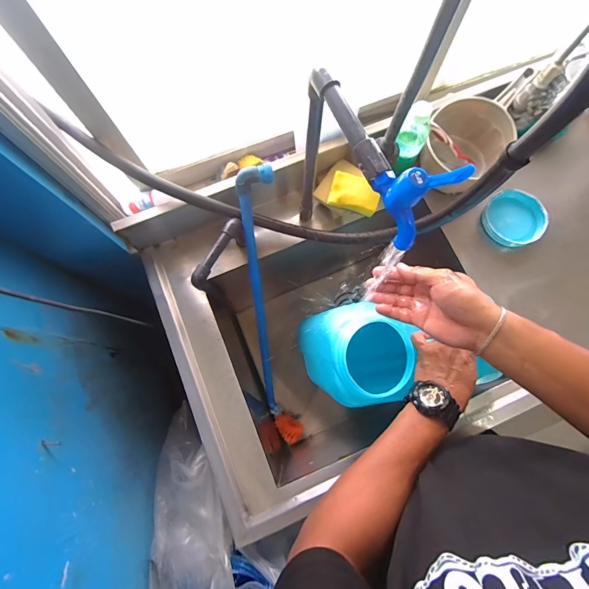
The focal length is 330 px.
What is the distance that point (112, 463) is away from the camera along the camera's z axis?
1.931 feet

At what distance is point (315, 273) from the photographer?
101.4cm

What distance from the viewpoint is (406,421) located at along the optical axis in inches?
17.19

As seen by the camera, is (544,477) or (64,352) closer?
(544,477)

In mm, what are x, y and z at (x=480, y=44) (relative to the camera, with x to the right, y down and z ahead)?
(457, -612, 807)

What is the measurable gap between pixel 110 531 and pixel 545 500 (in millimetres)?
601

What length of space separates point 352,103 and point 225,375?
0.665m

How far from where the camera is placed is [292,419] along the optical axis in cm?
89.7

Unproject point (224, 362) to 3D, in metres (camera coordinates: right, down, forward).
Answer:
(-0.136, 0.132, 0.638)

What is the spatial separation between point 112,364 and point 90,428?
0.172 m

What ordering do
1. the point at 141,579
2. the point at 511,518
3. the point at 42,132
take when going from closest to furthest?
the point at 511,518 < the point at 42,132 < the point at 141,579

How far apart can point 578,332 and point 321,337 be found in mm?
528

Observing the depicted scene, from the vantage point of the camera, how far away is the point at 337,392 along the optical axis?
1.758ft

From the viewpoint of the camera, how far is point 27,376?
1.581 ft

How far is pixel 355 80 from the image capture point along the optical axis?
2.356ft

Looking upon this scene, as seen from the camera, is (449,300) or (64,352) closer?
(449,300)

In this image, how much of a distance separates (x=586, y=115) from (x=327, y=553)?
1033 millimetres

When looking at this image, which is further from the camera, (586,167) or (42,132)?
(586,167)

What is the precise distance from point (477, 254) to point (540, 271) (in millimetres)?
137

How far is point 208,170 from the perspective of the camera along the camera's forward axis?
727 mm

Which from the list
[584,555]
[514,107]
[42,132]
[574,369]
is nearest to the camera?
[584,555]

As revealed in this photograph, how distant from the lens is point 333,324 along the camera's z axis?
1.752 feet

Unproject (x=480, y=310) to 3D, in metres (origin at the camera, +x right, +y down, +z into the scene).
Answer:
(0.206, 0.018, 0.365)
